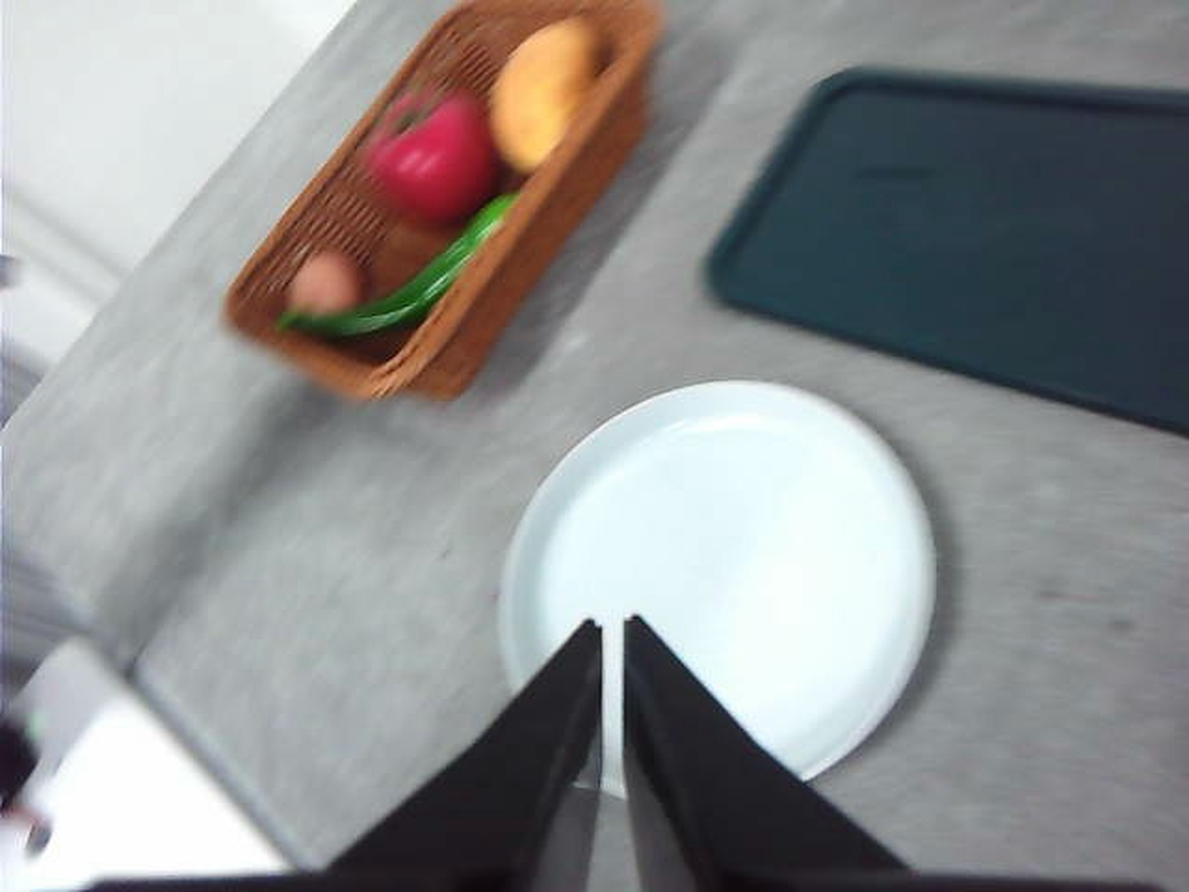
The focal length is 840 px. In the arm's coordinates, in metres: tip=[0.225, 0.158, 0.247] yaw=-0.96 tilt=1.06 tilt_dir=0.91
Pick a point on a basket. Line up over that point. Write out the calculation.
Basket: pixel (560, 205)
Spot straight below the gripper: (905, 872)
Error right in the picture: about -0.116 m
Error up in the picture: about 0.342 m
Picture right, in the arm's axes = (cos(yaw), sin(yaw)) = (cos(-0.96), sin(-0.96)) = (0.574, -0.819)
Picture up, in the arm's axes = (-sin(yaw), cos(yaw)) = (0.819, 0.574)
Move = error right * picture right + error up * picture up = -0.116 * (0.574, -0.819) + 0.342 * (0.819, 0.574) = (0.214, 0.291) m
Target = tip + move = (0.225, 0.158) + (0.214, 0.291) = (0.439, 0.449) m
Distance to move = sqrt(0.214^2 + 0.291^2) = 0.361 m
Lined up before moving (within 0.02 m)? 0.361 >= 0.02, so no
